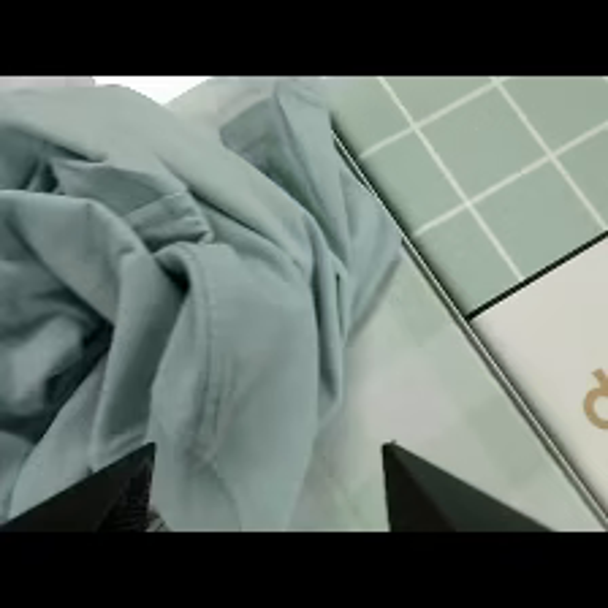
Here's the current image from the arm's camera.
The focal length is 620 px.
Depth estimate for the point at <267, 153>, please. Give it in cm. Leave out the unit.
36.0
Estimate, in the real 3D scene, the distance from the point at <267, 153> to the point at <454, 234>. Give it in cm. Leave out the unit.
11.8
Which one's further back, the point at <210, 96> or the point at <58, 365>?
point at <210, 96>
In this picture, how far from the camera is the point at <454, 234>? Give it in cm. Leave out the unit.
36.0
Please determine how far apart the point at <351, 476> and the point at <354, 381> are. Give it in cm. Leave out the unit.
5.0
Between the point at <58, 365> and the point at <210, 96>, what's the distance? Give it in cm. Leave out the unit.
18.1
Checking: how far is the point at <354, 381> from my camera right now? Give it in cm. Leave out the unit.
33.3
